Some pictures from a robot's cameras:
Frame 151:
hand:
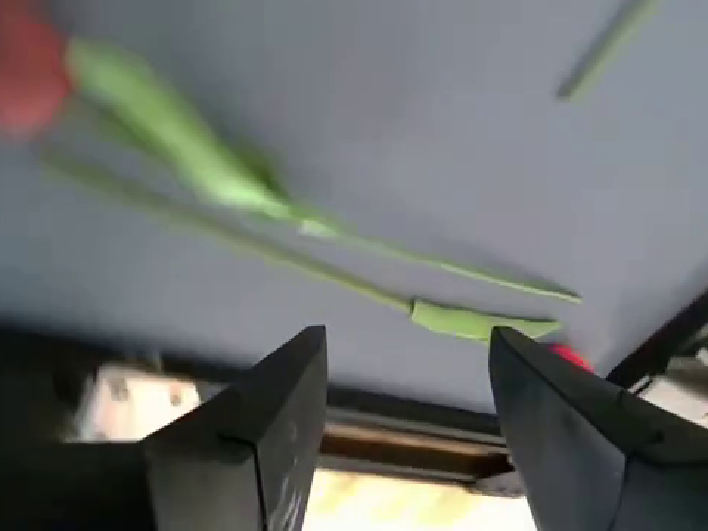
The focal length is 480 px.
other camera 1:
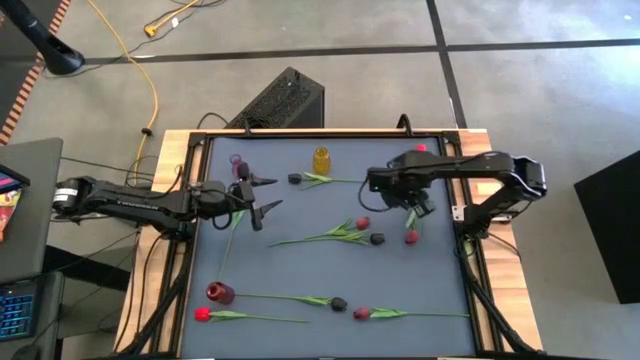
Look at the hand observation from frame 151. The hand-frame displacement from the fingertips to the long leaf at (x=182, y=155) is 90 mm left, 29 mm up and 113 mm forward.
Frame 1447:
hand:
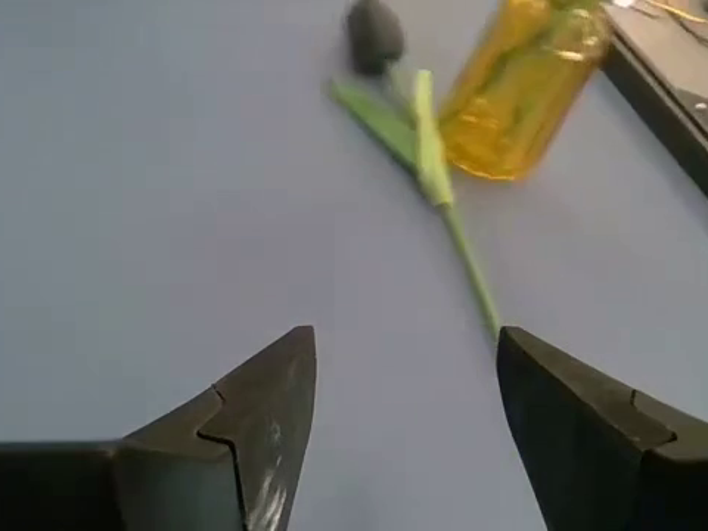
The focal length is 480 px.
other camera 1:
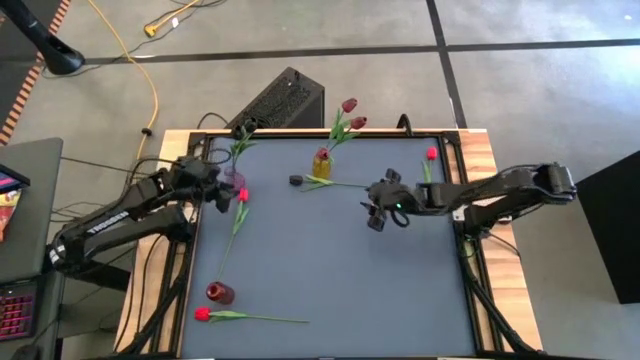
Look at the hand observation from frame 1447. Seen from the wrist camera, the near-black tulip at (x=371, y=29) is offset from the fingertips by 8 mm left.
